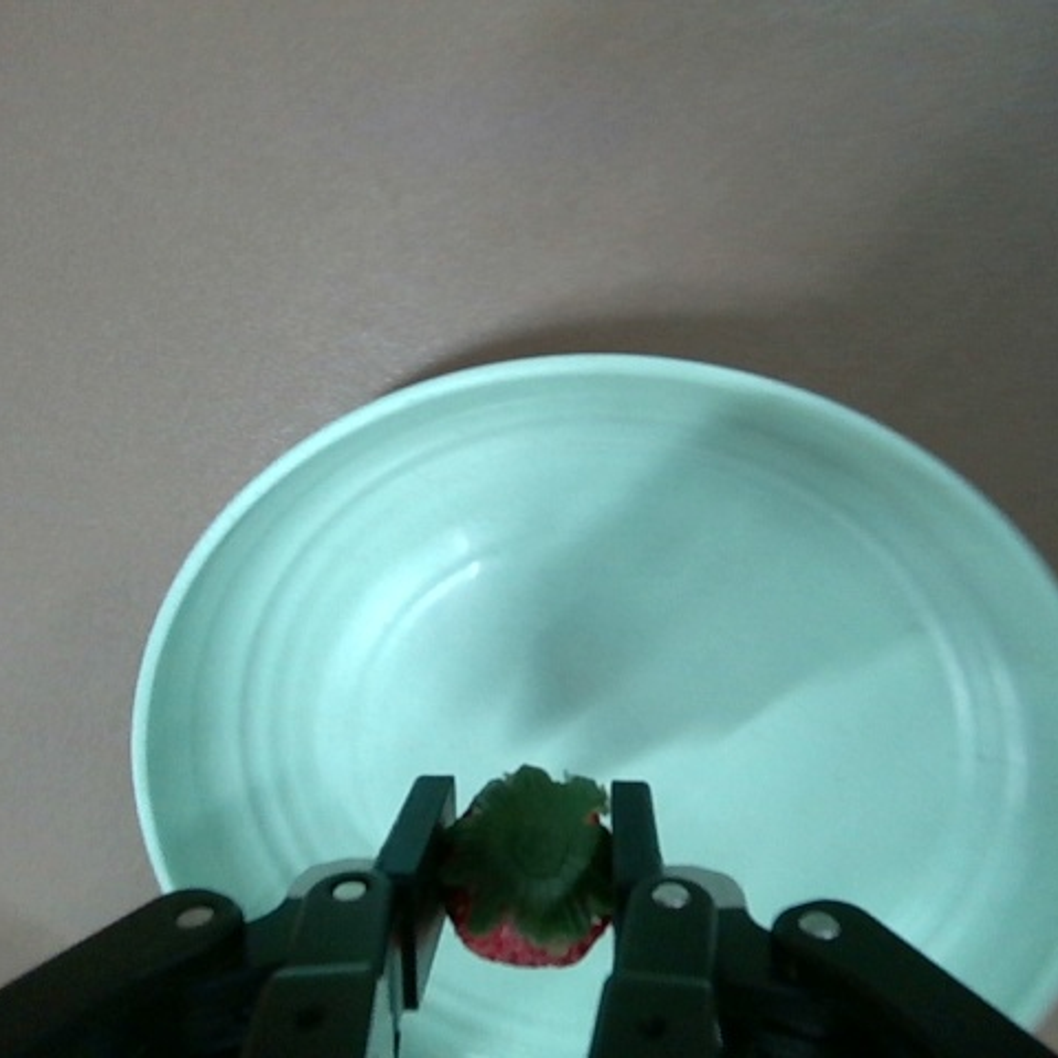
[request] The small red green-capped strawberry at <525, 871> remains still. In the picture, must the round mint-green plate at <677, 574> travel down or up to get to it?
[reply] down
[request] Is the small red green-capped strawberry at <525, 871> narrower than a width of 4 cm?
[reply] yes
